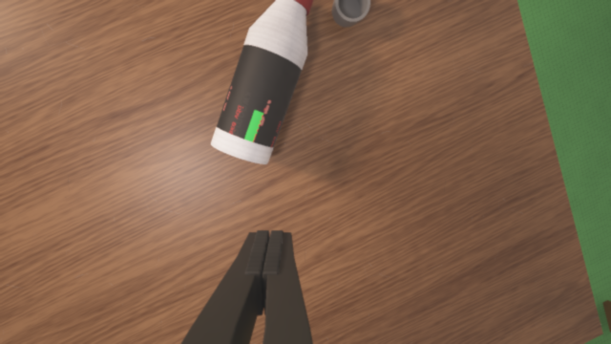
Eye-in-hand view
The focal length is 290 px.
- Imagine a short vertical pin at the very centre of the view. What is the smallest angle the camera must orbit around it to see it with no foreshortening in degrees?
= 78
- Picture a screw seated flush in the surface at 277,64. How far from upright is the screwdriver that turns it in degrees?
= 13
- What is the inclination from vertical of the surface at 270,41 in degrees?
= 80
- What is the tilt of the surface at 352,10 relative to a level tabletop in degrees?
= 0
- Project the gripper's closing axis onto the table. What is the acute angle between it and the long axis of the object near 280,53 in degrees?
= 70
